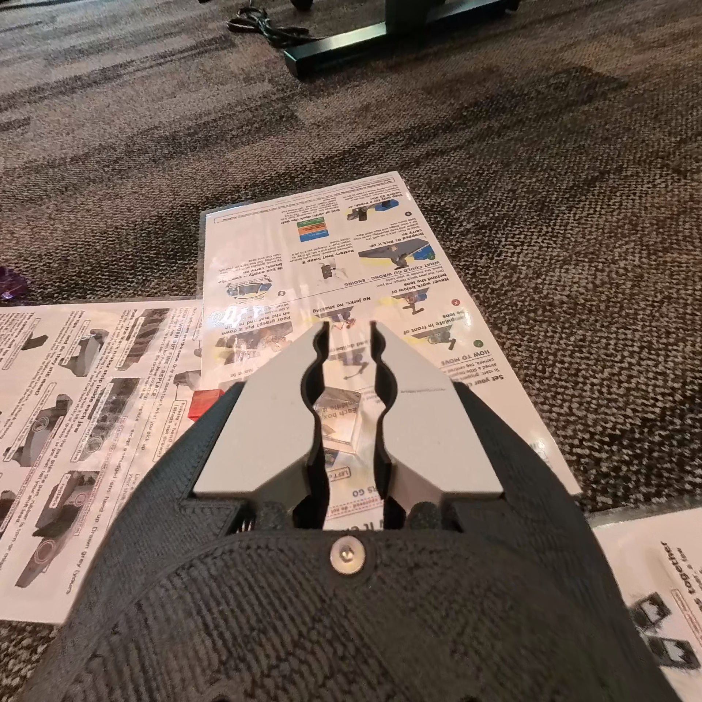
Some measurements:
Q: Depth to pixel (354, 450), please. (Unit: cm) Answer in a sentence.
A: The distance between the camera and pixel (354, 450) comes out to 24.0 cm.
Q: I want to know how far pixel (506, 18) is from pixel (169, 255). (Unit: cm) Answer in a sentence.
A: The direct distance between pixel (506, 18) and pixel (169, 255) works out to 94.6 cm.
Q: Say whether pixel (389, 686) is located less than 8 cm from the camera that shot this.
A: Yes
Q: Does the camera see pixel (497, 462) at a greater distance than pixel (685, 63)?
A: No
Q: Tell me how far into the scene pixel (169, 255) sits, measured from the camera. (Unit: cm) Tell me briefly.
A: Along the camera's viewing axis, pixel (169, 255) is 38.4 cm out.
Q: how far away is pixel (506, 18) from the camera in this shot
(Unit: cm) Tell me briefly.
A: The picture puts pixel (506, 18) at a depth of 69.4 cm.
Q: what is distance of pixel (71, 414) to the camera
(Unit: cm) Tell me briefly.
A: In camera coordinates, pixel (71, 414) has a depth of 28.1 cm.
